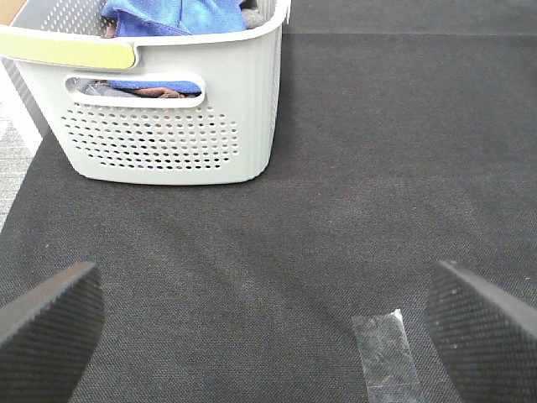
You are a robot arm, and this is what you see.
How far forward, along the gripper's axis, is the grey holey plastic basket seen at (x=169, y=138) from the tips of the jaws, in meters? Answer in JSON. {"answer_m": 0.295}
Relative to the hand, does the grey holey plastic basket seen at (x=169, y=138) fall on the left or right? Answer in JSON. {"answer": "left"}
